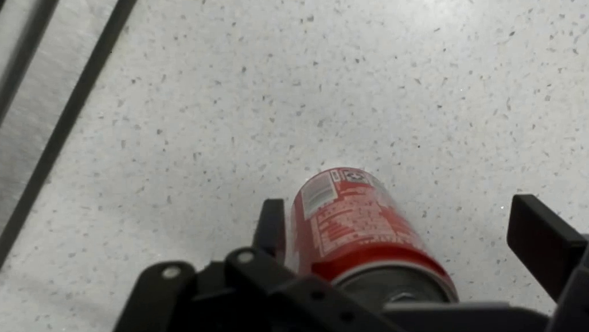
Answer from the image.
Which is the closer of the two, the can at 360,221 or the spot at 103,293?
can at 360,221

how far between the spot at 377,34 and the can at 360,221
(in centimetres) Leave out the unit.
10.3

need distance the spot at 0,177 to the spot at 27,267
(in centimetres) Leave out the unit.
5.3

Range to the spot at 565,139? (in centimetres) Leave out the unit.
22.7

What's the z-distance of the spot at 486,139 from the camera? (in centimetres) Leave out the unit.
22.6

